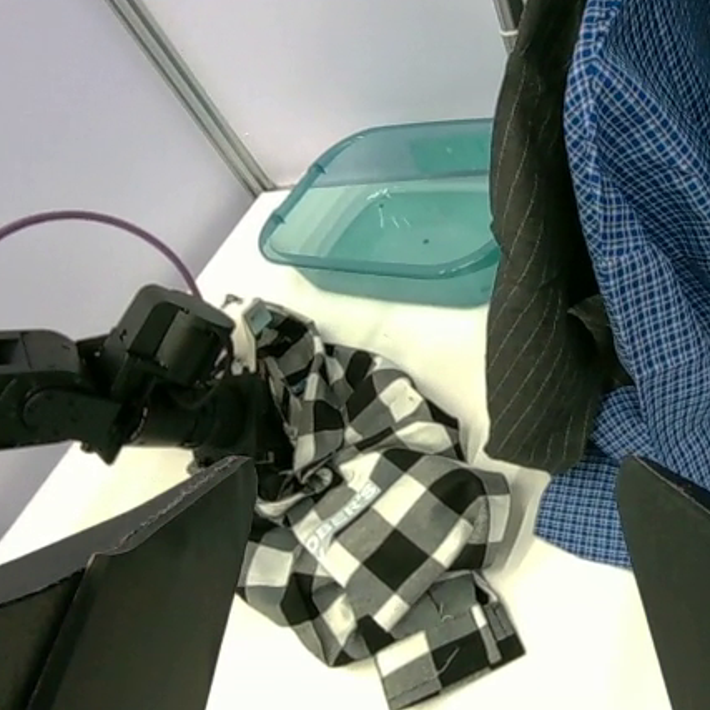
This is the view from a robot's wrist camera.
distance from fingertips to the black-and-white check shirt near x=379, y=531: 0.369 m.
